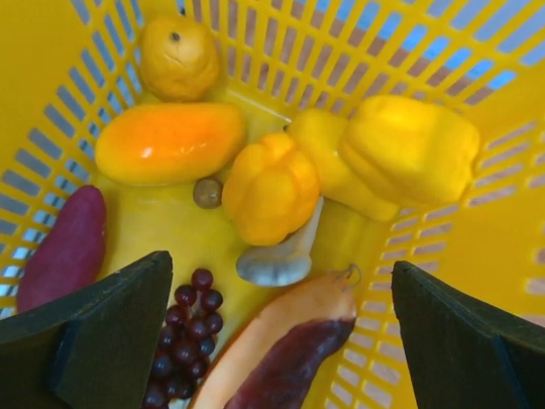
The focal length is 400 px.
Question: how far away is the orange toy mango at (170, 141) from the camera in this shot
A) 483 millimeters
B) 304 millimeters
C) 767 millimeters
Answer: B)

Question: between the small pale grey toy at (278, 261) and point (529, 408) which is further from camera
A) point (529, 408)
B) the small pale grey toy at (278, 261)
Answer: B)

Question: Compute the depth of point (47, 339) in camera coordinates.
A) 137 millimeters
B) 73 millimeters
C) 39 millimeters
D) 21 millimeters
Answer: B)

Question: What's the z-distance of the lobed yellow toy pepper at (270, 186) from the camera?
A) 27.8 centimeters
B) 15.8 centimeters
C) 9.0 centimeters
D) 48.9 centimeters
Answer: A)

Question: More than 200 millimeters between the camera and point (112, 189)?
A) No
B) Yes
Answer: B)

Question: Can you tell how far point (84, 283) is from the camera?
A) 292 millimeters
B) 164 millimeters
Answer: A)

